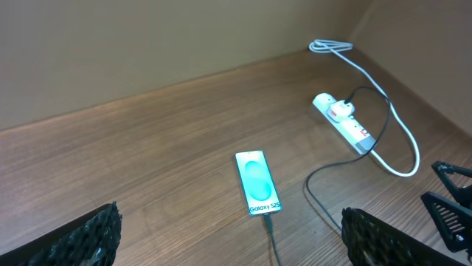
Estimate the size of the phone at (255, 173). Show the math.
Real span ≈ 13.8 cm
Edges: (250, 152), (266, 212)
Span in pixels = √((266 − 250)² + (212 − 152)²) = 62 px
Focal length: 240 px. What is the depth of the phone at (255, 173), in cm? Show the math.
Depth = focal length × real span / span in pixels = 240 × 13.8 / 62 = 53.4 cm
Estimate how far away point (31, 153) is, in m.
0.47
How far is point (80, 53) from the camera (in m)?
0.45
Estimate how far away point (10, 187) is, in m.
0.42
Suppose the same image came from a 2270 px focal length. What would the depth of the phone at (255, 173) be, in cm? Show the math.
Depth = focal length × real span / span in pixels = 2270 × 13.8 / 62 = 505.3 cm
